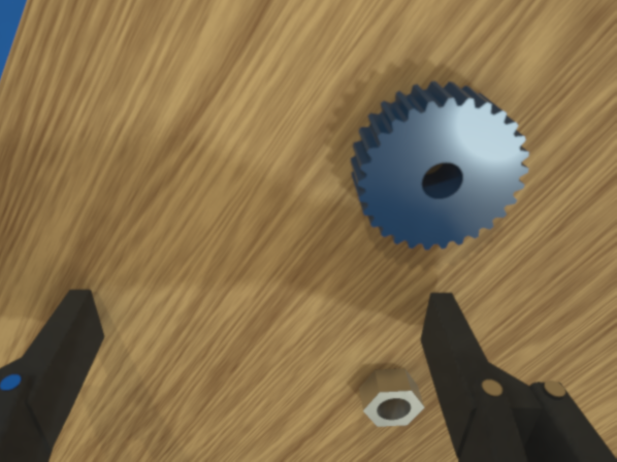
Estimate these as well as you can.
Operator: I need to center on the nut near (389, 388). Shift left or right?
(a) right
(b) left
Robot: (a)
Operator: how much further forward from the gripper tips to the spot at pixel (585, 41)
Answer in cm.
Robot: 0.9 cm
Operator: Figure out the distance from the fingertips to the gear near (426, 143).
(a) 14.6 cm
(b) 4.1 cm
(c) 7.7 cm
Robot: (c)
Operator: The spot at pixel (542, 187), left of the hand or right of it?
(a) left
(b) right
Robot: (b)
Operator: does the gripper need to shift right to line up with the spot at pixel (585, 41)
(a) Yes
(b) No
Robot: (a)
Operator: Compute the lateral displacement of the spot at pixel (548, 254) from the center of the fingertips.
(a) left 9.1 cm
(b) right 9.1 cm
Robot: (b)
